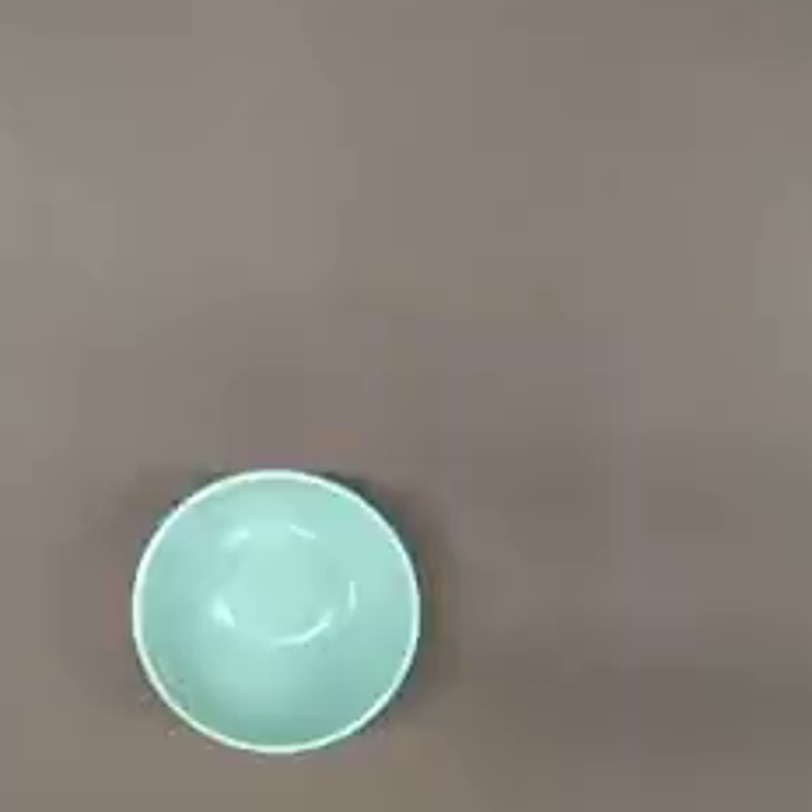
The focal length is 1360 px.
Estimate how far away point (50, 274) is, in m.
0.602
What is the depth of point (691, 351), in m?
0.600
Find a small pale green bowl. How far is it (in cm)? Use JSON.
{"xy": [278, 593], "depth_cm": 60.6}
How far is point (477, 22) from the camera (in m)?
0.582
